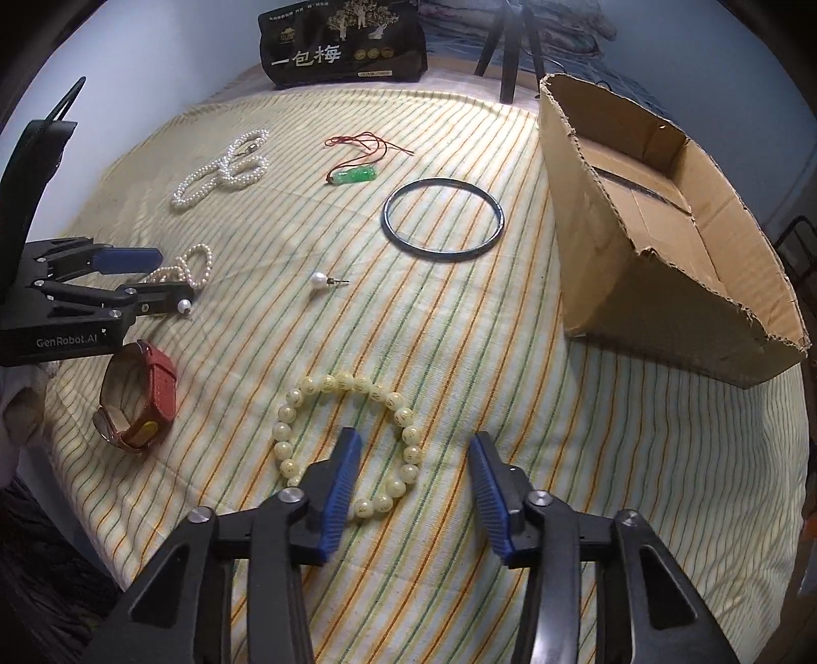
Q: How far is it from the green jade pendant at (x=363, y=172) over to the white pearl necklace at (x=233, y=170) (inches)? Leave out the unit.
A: 5.0
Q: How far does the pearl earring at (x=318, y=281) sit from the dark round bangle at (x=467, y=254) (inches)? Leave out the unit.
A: 3.0
